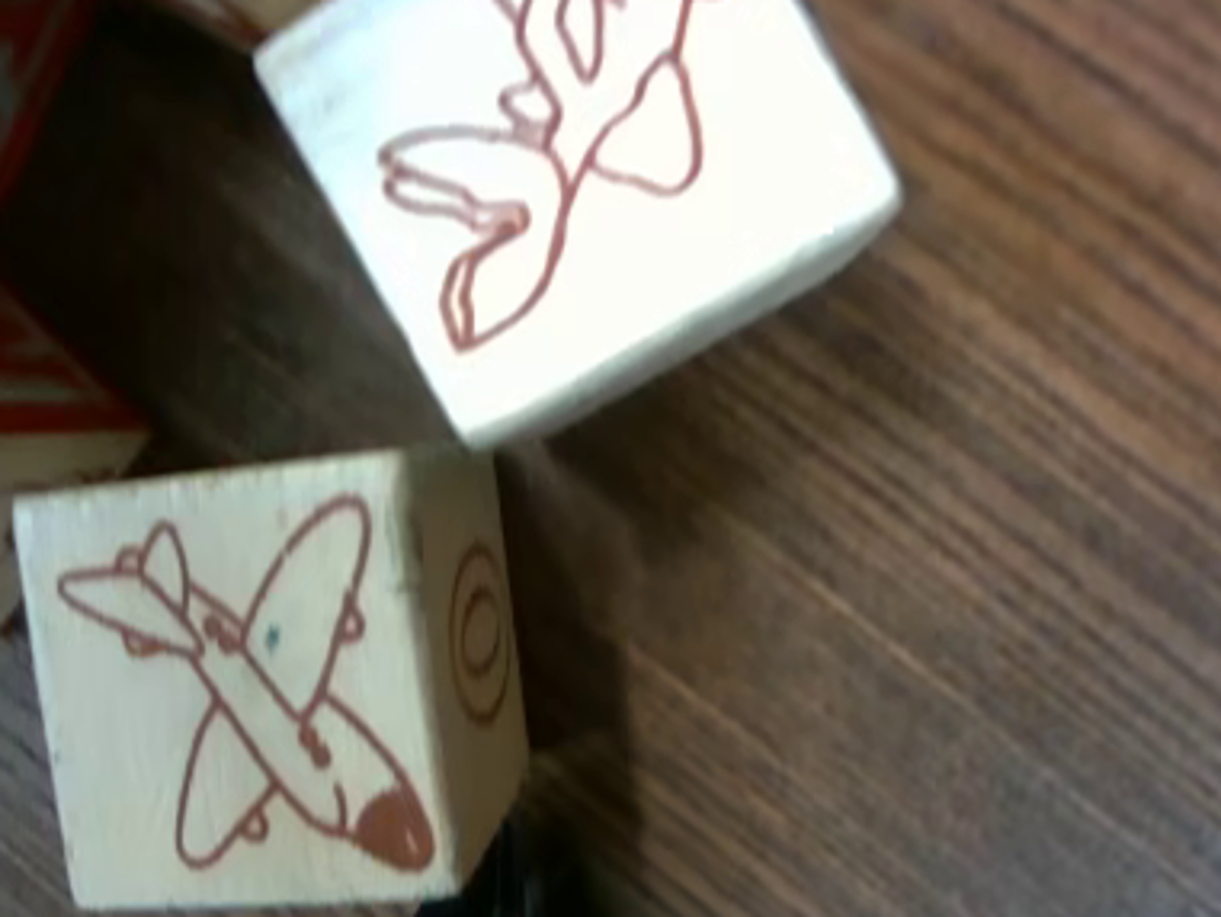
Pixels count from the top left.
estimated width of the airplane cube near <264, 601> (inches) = 1.4
